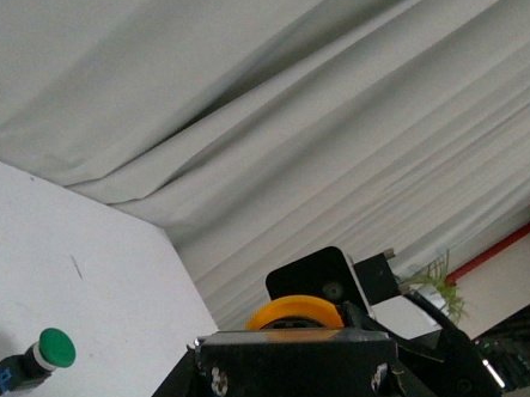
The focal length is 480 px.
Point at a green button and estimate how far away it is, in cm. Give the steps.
Position in the image: (55, 344)
Edges: (41, 332), (72, 363)
Size in the image = √((72 - 41)² + (363 - 332)²) = 44 px
True size ≈ 3.8 cm
Depth = focal length · true size / size in the image = 480 · 3.8 / 44 = 41.5 cm
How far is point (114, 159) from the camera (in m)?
0.726
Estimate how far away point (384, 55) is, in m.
0.750
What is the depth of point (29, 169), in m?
0.671
